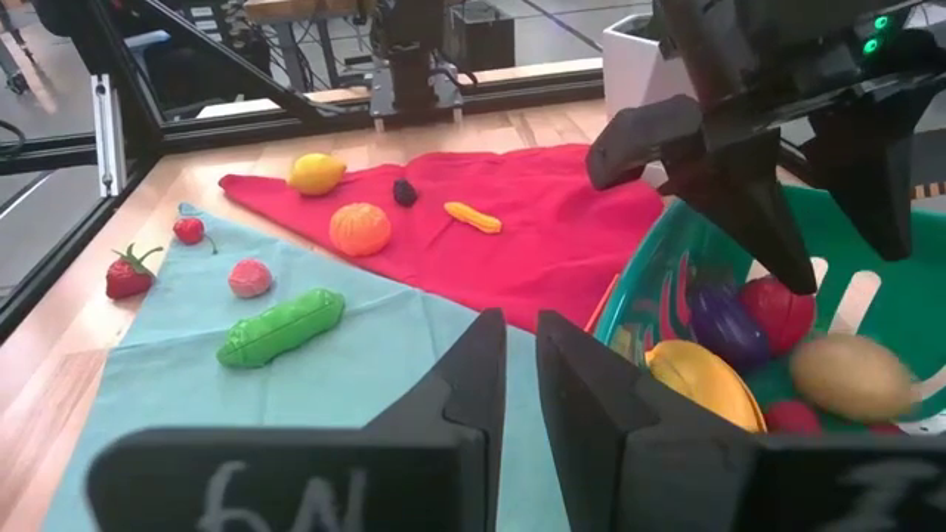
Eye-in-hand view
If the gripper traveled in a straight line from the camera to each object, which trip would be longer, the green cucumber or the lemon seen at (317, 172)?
the lemon
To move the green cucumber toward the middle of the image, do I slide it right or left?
right
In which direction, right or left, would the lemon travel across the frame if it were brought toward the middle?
right
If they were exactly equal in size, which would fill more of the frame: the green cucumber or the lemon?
the green cucumber
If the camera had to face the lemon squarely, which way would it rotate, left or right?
left
